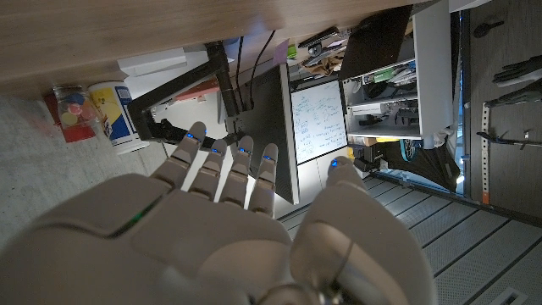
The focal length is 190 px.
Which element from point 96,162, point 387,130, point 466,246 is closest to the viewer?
point 96,162

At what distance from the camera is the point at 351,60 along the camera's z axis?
2.899 feet

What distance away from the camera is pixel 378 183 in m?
2.721

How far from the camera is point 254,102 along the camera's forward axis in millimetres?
644

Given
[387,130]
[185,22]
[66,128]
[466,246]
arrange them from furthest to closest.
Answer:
[387,130] → [466,246] → [66,128] → [185,22]

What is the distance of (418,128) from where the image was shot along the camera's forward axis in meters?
1.833

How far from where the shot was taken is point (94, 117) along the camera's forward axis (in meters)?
0.583

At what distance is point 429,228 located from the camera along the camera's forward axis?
172.2cm

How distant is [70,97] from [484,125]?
8.371ft

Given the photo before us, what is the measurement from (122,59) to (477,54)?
7.617 feet

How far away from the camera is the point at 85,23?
0.252 metres

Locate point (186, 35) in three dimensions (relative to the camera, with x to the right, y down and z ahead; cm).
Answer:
(-15.7, -21.9, 36.6)

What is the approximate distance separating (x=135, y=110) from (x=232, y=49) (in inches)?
12.15

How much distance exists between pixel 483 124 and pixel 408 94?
0.591 m

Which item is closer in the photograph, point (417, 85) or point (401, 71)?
point (417, 85)

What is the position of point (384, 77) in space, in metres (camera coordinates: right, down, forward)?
(1.211, -0.761, 1.947)

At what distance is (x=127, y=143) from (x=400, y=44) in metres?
0.985

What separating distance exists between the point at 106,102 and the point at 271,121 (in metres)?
0.521

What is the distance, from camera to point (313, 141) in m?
2.336

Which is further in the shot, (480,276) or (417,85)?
(417,85)

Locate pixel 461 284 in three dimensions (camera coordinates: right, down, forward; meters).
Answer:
(1.277, 0.772, 1.233)

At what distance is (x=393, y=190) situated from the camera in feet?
8.041

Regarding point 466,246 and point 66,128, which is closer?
point 66,128
